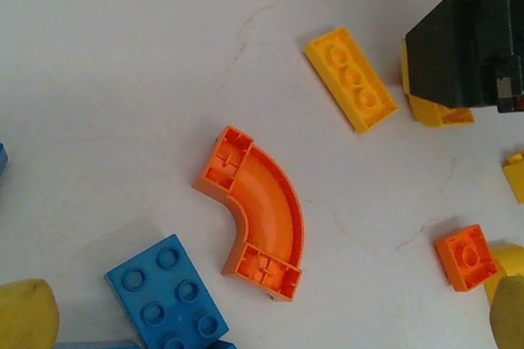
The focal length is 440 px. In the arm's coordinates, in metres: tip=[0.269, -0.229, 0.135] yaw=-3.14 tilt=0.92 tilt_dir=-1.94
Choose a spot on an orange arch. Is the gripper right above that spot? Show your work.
Orange arch: at (241, 177)
Spot straight below the gripper: (167, 309)
Offset right in the picture ≈ 0.033 m
Offset up in the picture ≈ 0.062 m
Picture right, in the arm's axes = (cos(yaw), sin(yaw)) = (cos(-3.14), sin(-3.14)) = (-1.000, -0.002)
Picture up, in the arm's axes = (-sin(yaw), cos(yaw)) = (0.002, -1.000)
Move = offset right · picture right + offset up · picture up = 0.033 · (-1.000, -0.002) + 0.062 · (0.002, -1.000) = (-0.033, -0.062) m
New position = tip + move = (0.269, -0.229) + (-0.033, -0.062) = (0.236, -0.291) m
Length of the move = √((-0.033)² + (-0.062)²) = 0.070 m
Lined up (within 0.02 m)? 0.070 ≥ 0.02, so no
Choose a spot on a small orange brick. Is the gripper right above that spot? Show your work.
Small orange brick: at (463, 250)
Spot straight below the gripper: (167, 309)
Offset right in the picture ≈ 0.175 m
Offset up in the picture ≈ 0.033 m
Picture right, in the arm's axes = (cos(yaw), sin(yaw)) = (cos(-3.14), sin(-3.14)) = (-1.000, -0.002)
Picture up, in the arm's axes = (-sin(yaw), cos(yaw)) = (0.002, -1.000)
Move = offset right · picture right + offset up · picture up = 0.175 · (-1.000, -0.002) + 0.033 · (0.002, -1.000) = (-0.175, -0.033) m
New position = tip + move = (0.269, -0.229) + (-0.175, -0.033) = (0.094, -0.262) m
Length of the move = √((-0.175)² + (-0.033)²) = 0.178 m
Lined up (within 0.02 m)? 0.178 ≥ 0.02, so no
